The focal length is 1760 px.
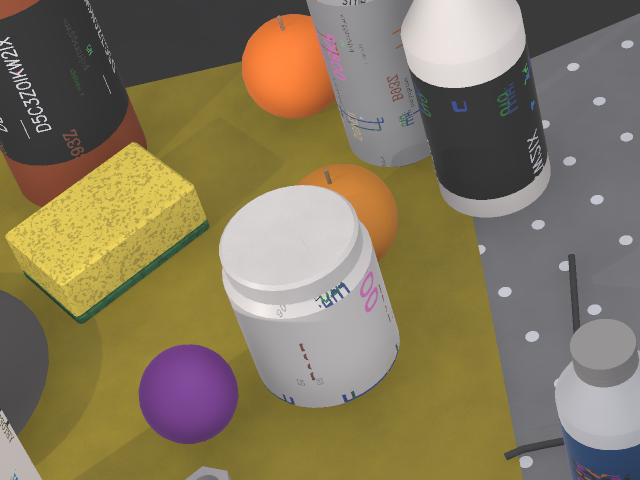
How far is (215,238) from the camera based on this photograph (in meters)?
1.071

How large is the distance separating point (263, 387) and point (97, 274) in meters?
0.128

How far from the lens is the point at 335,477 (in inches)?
36.48

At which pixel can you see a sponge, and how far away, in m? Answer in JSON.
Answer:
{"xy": [108, 231], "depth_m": 1.040}

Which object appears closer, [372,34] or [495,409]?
[495,409]

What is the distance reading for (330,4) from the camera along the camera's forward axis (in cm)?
98.4

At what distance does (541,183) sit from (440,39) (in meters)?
0.130

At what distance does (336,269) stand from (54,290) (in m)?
0.223

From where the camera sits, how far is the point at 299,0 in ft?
7.779

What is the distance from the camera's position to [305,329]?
907mm

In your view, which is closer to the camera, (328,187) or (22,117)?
(328,187)

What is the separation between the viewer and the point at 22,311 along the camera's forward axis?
1033mm

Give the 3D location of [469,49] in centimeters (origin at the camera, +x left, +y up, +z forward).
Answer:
(-8.0, 10.2, 94.3)

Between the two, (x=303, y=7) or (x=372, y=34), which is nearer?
(x=372, y=34)

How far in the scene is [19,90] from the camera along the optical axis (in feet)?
3.433

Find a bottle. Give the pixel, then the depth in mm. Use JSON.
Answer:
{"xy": [601, 402], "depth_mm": 807}

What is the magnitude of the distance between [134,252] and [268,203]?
0.464 ft

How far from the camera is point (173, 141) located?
1.141m

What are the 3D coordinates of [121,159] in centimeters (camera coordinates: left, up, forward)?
(12.2, 4.9, 108.2)
